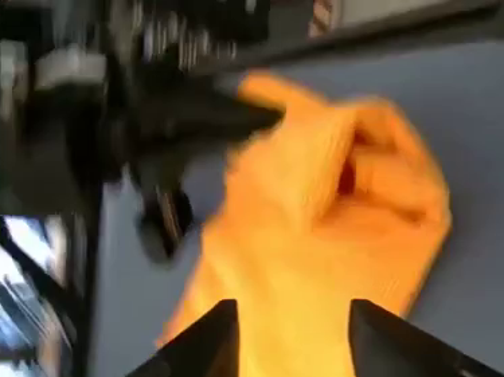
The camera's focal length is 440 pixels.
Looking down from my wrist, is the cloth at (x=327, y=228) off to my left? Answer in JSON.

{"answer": false}

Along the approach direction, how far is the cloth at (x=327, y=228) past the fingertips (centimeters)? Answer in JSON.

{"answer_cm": 10.6}

